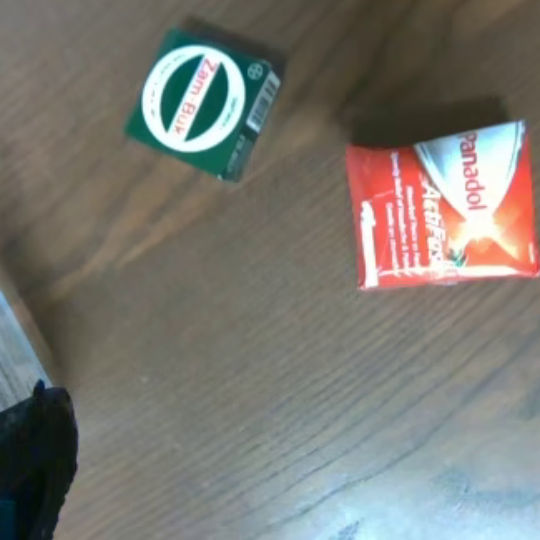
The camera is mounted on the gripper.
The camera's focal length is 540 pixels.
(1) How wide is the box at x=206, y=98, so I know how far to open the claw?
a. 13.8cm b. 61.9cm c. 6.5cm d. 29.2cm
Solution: c
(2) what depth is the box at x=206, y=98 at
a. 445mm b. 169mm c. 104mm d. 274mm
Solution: d
